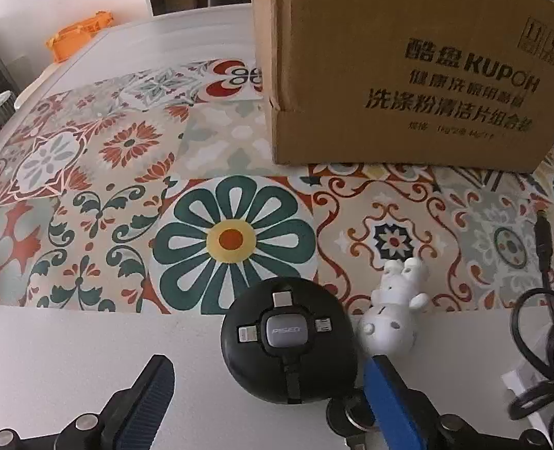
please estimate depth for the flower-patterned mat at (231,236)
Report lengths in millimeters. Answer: 174
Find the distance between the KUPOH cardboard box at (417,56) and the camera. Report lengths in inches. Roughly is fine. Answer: 5
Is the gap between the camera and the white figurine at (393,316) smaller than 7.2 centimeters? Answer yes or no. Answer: no
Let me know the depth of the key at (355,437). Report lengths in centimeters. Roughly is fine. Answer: 11
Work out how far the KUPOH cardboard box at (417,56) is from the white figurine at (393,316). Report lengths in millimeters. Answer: 132
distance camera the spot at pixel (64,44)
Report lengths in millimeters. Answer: 1026
